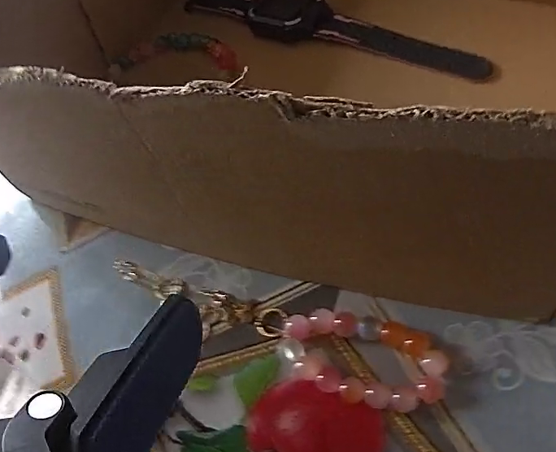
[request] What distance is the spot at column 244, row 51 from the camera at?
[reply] Maybe 12.0 inches.
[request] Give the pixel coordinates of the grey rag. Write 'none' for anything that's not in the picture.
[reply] none
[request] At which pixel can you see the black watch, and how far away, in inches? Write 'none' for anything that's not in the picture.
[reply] column 343, row 32, 11.1 inches
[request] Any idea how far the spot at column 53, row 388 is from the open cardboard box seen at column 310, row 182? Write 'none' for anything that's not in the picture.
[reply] About 6.7 inches apart.
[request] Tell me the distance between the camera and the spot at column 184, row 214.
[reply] The spot at column 184, row 214 sits about 7.6 inches away.
